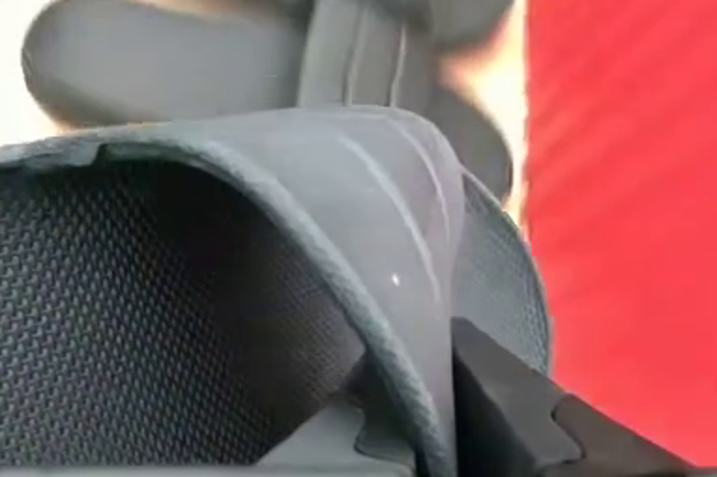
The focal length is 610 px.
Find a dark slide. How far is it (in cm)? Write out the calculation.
Pixel: (128, 64)
Opposite edges: (33, 25), (461, 98)
Span in pixels = √((461 - 33)² + (98 - 25)²) = 434 px
True span ≈ 22.8 cm
Distance from the camera = focal length · true span / span in pixels = 610 · 22.8 / 434 = 32.0 cm
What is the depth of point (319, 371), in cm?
14.5
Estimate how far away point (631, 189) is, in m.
0.27
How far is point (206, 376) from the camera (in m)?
0.13
